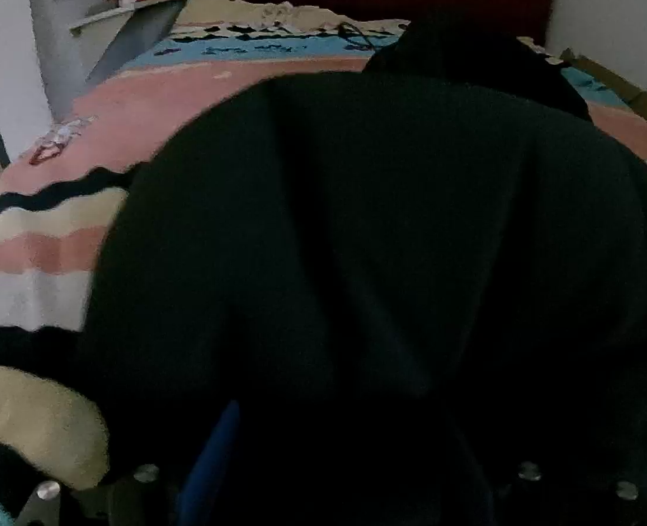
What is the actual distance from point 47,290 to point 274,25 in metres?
1.115

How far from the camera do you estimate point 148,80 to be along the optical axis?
573 millimetres

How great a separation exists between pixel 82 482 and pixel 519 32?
1778 mm

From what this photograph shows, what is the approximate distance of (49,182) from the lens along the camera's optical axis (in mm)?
284

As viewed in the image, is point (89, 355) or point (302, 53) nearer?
point (89, 355)

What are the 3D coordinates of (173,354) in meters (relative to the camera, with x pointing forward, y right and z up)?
(0.109, -0.049, -0.029)

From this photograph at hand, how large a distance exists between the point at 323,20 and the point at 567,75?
2.746ft

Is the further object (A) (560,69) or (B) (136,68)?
(A) (560,69)

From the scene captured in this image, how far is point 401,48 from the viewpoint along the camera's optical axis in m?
0.290

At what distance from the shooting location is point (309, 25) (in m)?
0.982

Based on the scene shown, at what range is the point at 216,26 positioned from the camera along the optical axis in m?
0.943

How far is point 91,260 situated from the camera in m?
0.199

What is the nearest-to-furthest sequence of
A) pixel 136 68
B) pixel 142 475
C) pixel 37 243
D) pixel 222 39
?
pixel 142 475 < pixel 37 243 < pixel 136 68 < pixel 222 39

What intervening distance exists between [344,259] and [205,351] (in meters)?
0.053

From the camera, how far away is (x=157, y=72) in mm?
622

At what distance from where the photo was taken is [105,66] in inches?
36.66

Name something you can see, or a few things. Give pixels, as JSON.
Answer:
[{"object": "bed", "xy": [19, 275]}, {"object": "black garment", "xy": [401, 262]}]

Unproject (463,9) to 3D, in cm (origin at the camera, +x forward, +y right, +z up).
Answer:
(110.5, 53.2, 103.8)
